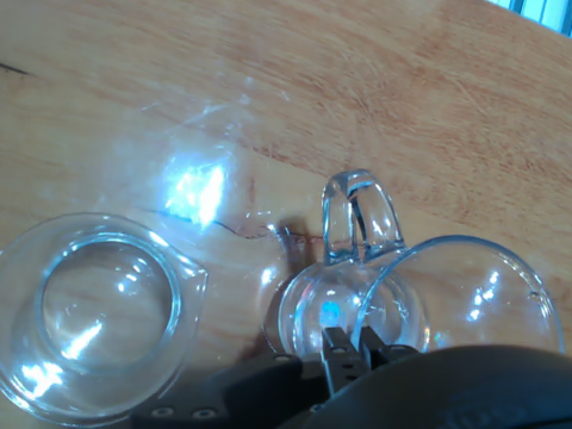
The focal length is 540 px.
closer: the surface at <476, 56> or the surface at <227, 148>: The surface at <227, 148>.
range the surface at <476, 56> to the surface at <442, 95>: 4.1 cm.
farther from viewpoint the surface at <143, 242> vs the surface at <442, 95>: The surface at <442, 95>.
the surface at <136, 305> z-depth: 32.0 cm.
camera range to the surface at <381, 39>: 38.1 cm.
